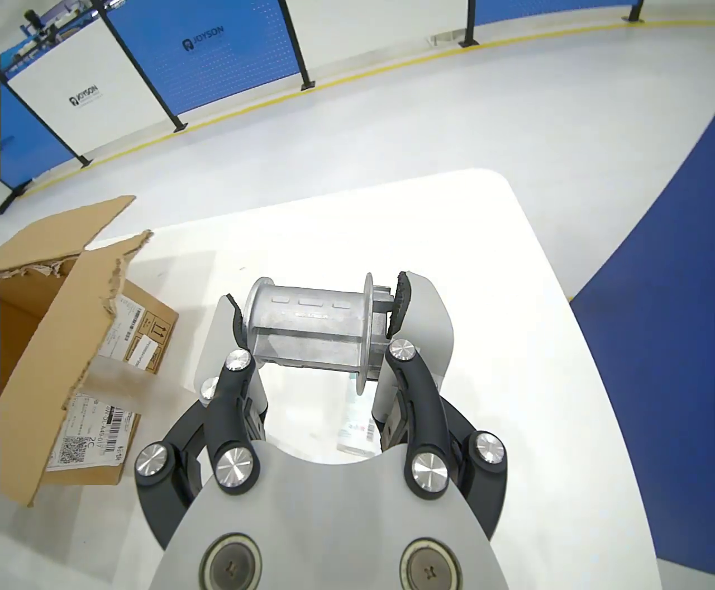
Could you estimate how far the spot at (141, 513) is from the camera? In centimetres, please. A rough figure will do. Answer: 29 cm
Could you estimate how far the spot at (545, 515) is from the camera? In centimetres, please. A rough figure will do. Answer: 21 cm
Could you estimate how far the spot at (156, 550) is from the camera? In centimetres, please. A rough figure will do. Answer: 26 cm
